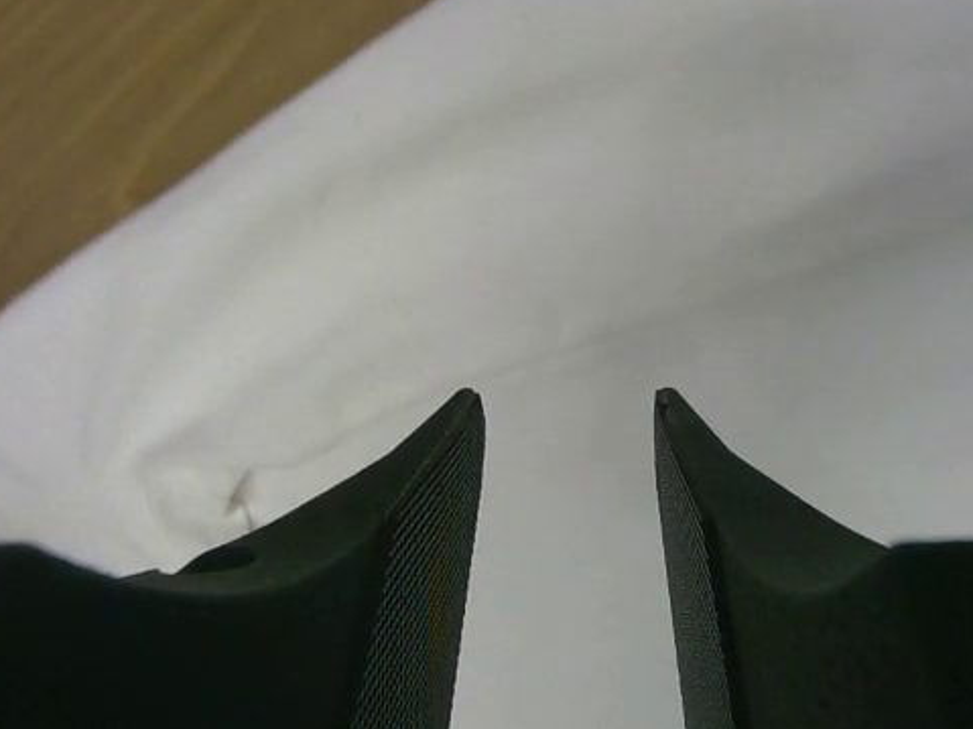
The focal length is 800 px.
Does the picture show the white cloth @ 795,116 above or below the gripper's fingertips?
above
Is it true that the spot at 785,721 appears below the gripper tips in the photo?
yes
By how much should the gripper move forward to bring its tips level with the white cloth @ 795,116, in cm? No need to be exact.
8 cm
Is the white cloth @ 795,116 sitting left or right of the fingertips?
right
